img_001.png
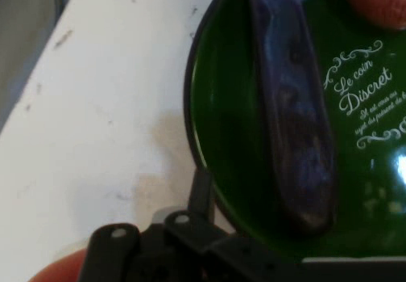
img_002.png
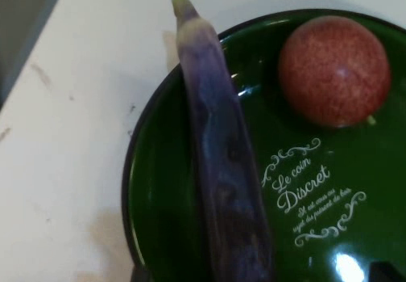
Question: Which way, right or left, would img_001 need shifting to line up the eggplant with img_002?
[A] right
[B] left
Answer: [B]

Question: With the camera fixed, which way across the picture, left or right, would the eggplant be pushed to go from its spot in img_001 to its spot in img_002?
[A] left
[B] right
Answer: [A]

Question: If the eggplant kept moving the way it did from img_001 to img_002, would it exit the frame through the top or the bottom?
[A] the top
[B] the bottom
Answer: [B]

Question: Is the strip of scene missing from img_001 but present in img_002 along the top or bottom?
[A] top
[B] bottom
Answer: [A]

